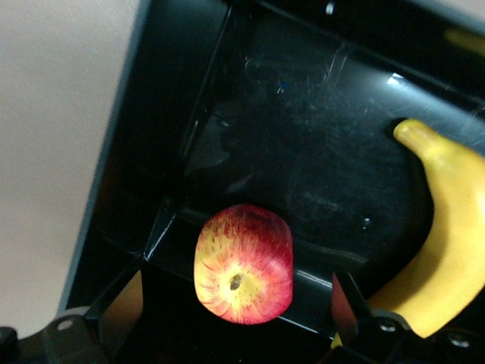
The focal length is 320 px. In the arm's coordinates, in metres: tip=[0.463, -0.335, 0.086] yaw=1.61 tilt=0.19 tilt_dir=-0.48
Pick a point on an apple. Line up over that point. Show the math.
Apple: at (244, 250)
Going straight down, the gripper lands at: (243, 264)
Error right in the picture ~ 0.000 m
Error up in the picture ~ 0.007 m
Picture right, in the arm's axes = (cos(yaw), sin(yaw)) = (cos(1.61), sin(1.61)) = (-0.039, 0.999)
Picture up, in the arm's axes = (-sin(yaw), cos(yaw)) = (-0.999, -0.039)
Move = error right * picture right + error up * picture up = 0.000 * (-0.039, 0.999) + 0.007 * (-0.999, -0.039) = (-0.007, 0.000) m
Goal = tip + move = (0.463, -0.335) + (-0.007, 0.000) = (0.456, -0.335) m
Distance to move = sqrt((-0.007)**2 + 0.000**2) = 0.007 m
Lined up before moving (within 0.02 m)? 0.007 < 0.02, so yes
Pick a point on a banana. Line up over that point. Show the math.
Banana: at (457, 259)
Going straight down, the gripper lands at: (243, 264)
Error right in the picture ~ 0.132 m
Error up in the picture ~ -0.007 m
Picture right, in the arm's axes = (cos(yaw), sin(yaw)) = (cos(1.61), sin(1.61)) = (-0.039, 0.999)
Picture up, in the arm's axes = (-sin(yaw), cos(yaw)) = (-0.999, -0.039)
Move = error right * picture right + error up * picture up = 0.132 * (-0.039, 0.999) + (-0.007) * (-0.999, -0.039) = (0.002, 0.132) m
Goal = tip + move = (0.463, -0.335) + (0.002, 0.132) = (0.465, -0.203) m
Distance to move = sqrt(0.002**2 + 0.132**2) = 0.132 m
Lined up before moving (within 0.02 m)? 0.132 >= 0.02, so no
